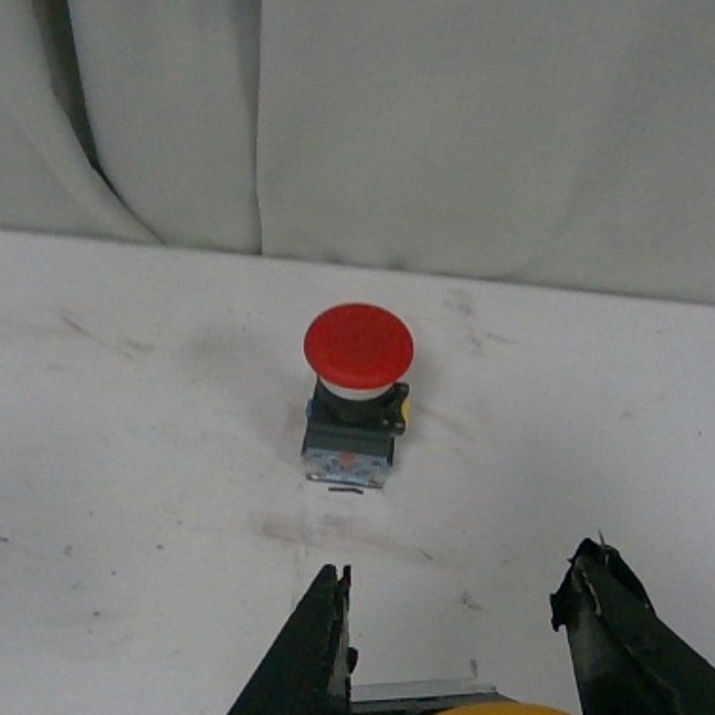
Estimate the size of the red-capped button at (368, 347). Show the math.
Physical size ~ 3.7 cm
Opposite edges: (304, 347), (412, 347)
Apparent size = 412 - 304 = 108 px
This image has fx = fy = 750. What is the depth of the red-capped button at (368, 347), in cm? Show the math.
Distance = focal length * physical size / apparent size = 750 * 3.7 / 108 = 25.7 cm
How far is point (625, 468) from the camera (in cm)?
32.9
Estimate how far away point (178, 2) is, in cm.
25.9
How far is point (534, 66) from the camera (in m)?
0.272
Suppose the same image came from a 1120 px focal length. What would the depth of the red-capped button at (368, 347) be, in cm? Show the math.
Distance = focal length * physical size / apparent size = 1120 * 3.7 / 108 = 38.4 cm
